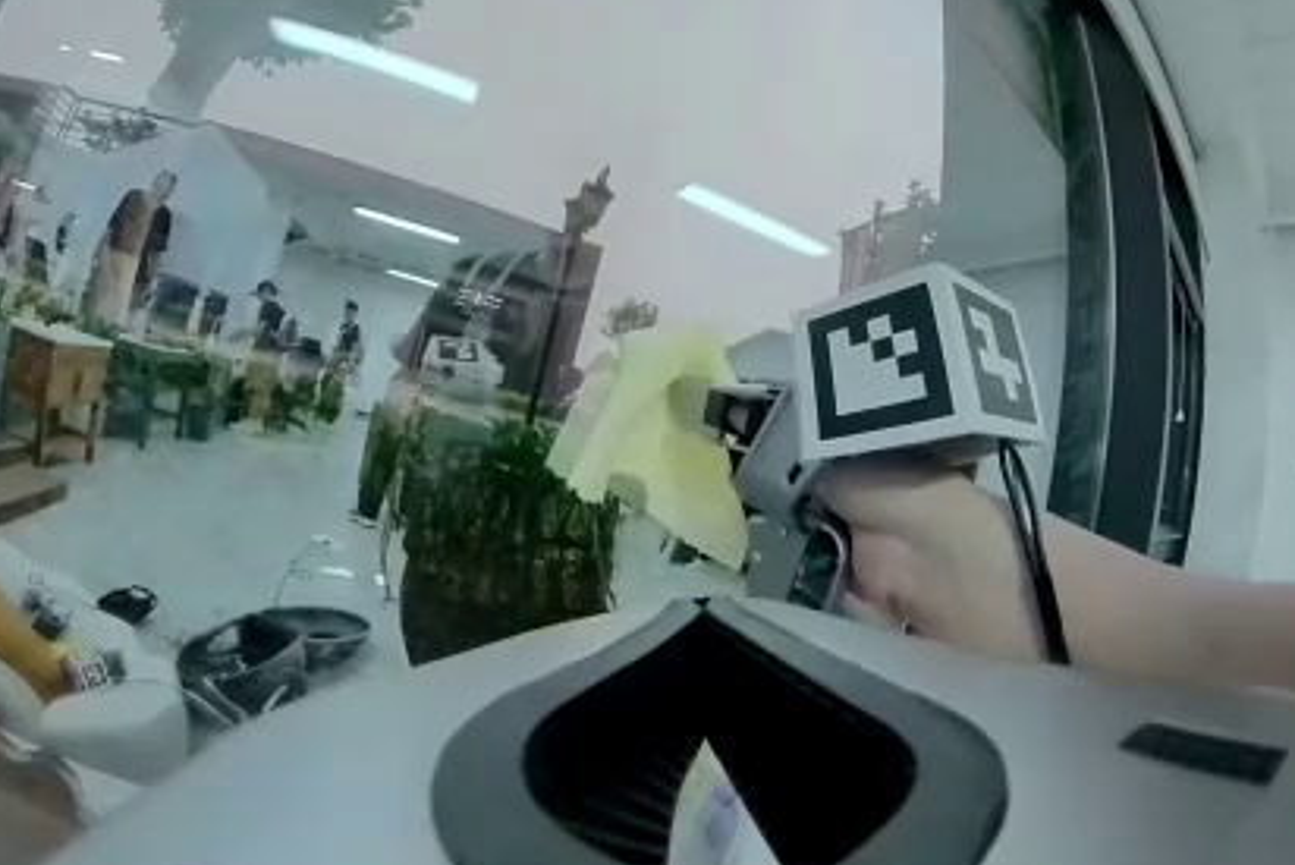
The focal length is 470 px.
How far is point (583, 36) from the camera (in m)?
0.536
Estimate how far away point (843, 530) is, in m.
0.189
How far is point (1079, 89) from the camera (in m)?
0.938
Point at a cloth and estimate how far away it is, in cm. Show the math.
Position in the image: (661, 438)
Opposite edges: (642, 513), (722, 342)
Size in pixels = √((722 - 642)² + (513 - 342)²) = 189 px
Actual size ≈ 11.2 cm
Distance from the camera = focal length · actual size / size in pixels = 470 · 11.2 / 189 = 27.9 cm
